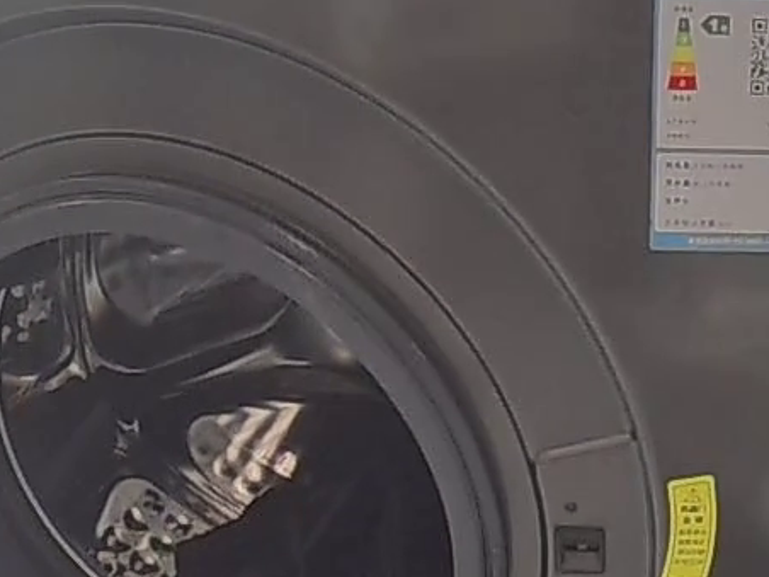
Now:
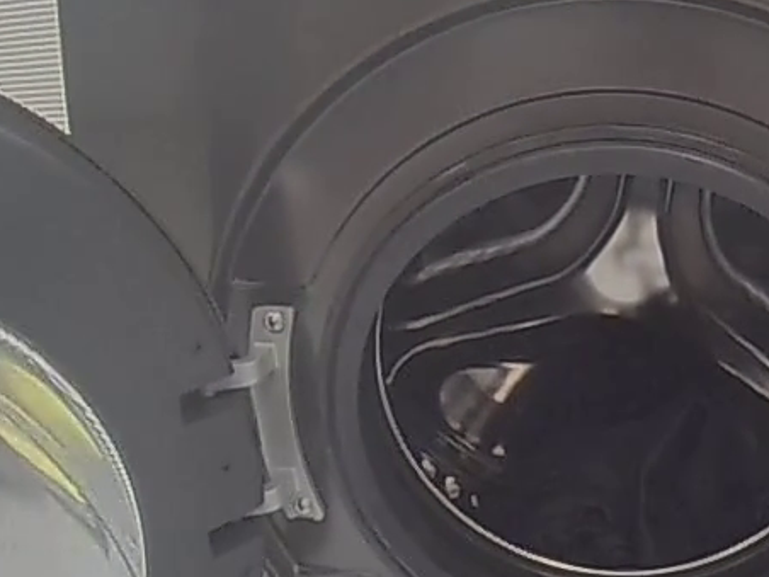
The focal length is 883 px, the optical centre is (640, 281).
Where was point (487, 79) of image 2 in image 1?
out of view
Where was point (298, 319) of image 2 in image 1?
out of view
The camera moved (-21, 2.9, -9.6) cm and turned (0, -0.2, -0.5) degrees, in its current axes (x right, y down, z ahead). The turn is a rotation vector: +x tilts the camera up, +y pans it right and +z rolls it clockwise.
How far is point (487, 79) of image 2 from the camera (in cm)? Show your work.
Match in image 1: out of view, so can't triangulate
Estimated depth ~ 41.7 cm
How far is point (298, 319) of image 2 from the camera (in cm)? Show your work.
Match in image 1: out of view, so can't triangulate
Estimated depth ~ 46.0 cm
